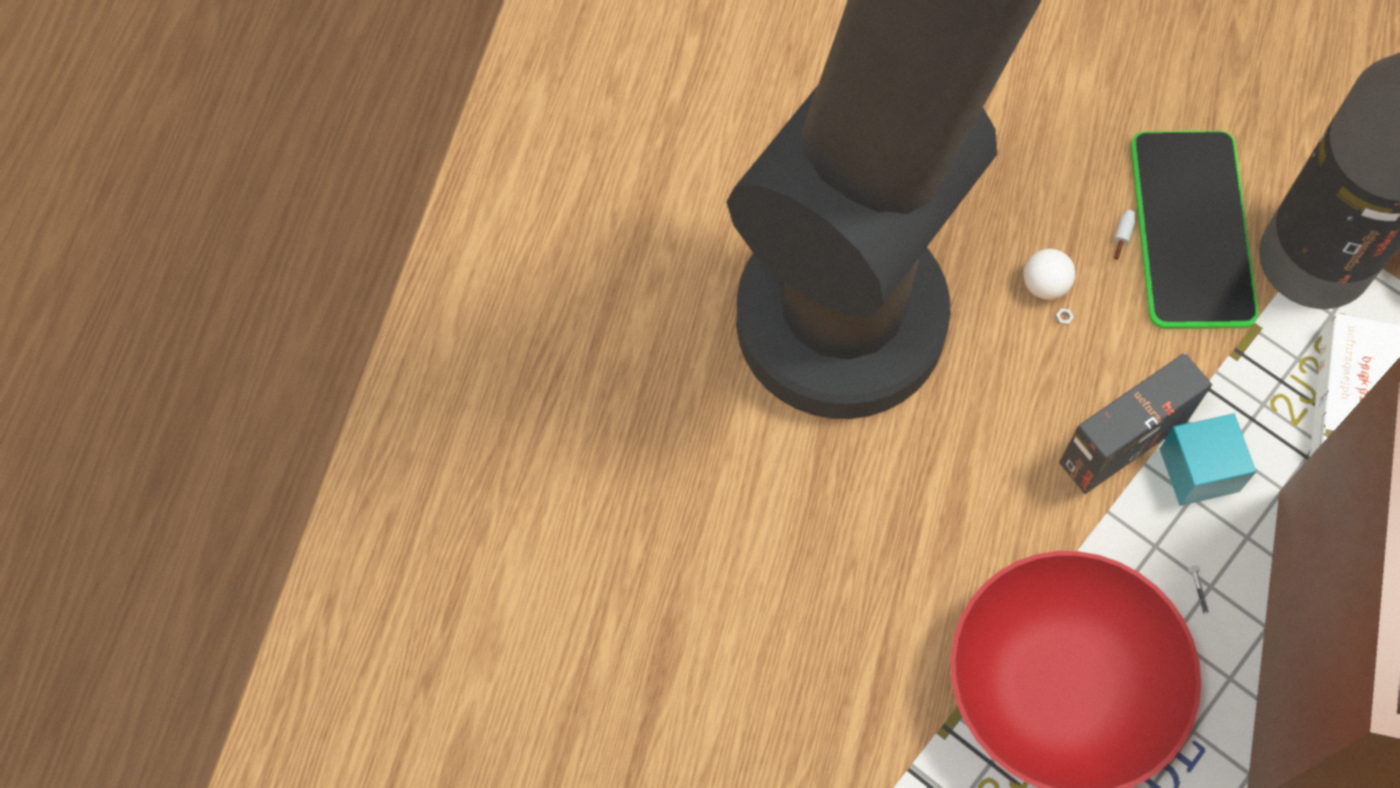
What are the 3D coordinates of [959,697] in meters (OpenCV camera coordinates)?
(0.150, 0.176, 1.042)

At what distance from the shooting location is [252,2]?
7.807 feet

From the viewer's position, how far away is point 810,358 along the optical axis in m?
1.131

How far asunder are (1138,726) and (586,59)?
58.0 centimetres

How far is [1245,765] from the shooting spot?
106.6cm

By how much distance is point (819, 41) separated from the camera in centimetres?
125.9

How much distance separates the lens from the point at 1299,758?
96.3cm

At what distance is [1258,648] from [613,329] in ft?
1.477

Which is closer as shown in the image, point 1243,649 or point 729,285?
point 1243,649

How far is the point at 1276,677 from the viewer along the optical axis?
104.5cm

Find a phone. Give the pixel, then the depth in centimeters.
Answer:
(1193, 230), 119.1 centimeters

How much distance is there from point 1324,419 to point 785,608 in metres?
0.356

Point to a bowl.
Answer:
[1075,672]

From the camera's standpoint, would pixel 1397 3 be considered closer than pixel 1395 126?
No

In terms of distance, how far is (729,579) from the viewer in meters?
1.114

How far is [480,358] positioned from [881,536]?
284 millimetres

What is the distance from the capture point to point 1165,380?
1.085 metres

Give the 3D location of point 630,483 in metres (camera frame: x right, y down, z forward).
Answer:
(-0.044, 0.057, 1.138)

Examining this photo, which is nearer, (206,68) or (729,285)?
(729,285)
